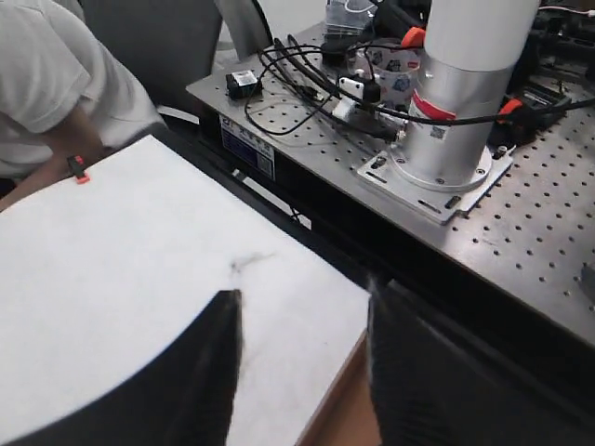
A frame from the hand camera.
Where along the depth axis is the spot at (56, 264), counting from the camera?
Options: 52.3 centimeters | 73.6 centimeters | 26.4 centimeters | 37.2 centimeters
52.3 centimeters
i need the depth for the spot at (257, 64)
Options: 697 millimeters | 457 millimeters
697 millimeters
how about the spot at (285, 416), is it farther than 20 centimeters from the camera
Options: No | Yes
Yes
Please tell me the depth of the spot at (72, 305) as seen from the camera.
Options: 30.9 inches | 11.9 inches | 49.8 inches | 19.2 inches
19.2 inches
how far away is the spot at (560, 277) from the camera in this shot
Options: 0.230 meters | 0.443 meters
0.443 meters
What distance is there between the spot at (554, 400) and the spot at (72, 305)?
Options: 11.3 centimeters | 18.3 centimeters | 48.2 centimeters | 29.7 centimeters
48.2 centimeters
